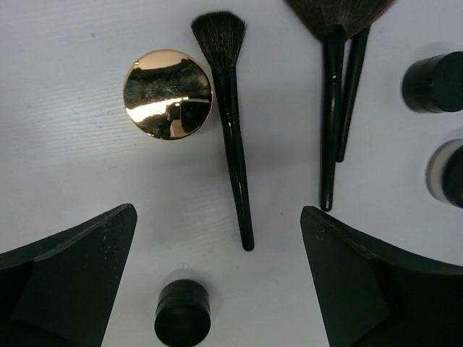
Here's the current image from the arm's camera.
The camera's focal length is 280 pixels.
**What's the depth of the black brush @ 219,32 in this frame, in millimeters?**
210

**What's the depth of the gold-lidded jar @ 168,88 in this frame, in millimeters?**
178

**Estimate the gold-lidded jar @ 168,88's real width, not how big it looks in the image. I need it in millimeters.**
55

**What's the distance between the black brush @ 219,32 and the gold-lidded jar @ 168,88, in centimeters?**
6.9

